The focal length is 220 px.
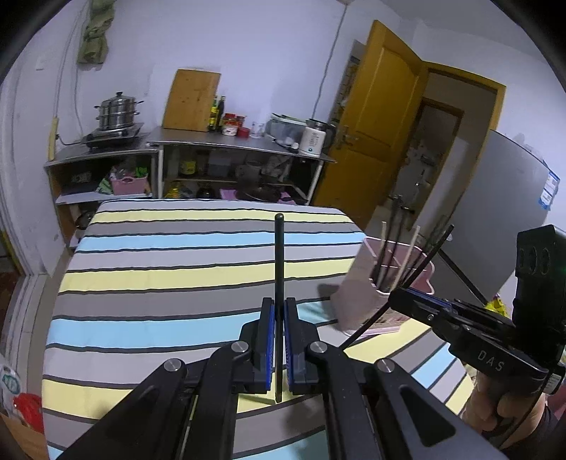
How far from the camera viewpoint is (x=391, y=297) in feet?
0.496

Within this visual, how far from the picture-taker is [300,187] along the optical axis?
5.445 ft

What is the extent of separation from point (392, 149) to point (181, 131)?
172.6 centimetres

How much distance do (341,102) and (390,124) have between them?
46.3 cm

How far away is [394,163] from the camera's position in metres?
1.768

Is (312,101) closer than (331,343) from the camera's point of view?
No

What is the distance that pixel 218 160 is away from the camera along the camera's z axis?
1.397 meters

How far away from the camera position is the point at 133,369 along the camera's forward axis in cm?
19.8

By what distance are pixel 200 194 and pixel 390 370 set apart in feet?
5.459

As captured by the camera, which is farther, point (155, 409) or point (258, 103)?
point (258, 103)

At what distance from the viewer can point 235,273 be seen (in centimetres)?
38.7

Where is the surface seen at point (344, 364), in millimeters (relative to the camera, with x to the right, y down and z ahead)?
(23, 43, 68)

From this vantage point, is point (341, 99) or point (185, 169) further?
point (341, 99)

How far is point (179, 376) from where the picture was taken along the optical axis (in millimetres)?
61

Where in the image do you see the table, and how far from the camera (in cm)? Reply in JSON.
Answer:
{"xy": [177, 255], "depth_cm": 38.0}

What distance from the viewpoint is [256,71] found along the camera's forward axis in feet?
3.835

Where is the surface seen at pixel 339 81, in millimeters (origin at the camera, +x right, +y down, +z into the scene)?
(503, -1403, 1394)

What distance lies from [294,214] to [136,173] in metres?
0.931
